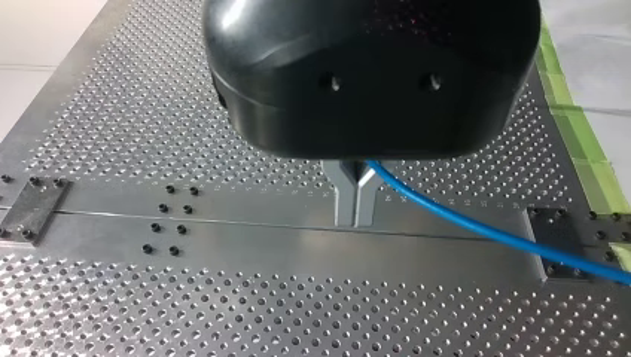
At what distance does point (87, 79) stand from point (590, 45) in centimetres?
87.3

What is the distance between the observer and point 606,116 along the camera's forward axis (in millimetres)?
688

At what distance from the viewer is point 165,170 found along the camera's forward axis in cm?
59.8

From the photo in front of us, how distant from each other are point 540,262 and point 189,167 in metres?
0.446

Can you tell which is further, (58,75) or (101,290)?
(58,75)

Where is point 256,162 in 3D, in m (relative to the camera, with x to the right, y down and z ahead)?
(-0.086, -0.040, 0.611)

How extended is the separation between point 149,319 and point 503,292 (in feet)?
1.227

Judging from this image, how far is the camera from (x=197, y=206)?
1.837ft

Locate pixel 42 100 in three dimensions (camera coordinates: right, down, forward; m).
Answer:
(-0.420, -0.139, 0.686)

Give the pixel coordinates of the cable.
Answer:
(482, 226)

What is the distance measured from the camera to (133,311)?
1.535ft

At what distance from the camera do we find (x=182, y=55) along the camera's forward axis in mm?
768

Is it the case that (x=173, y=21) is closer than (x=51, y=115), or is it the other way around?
(x=51, y=115)

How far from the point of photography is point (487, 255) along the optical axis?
1.711 feet

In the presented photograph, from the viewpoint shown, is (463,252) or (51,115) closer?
(463,252)

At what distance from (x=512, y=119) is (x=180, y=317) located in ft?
1.754

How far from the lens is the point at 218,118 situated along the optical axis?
0.669 meters

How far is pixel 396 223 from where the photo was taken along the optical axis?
1.797 feet
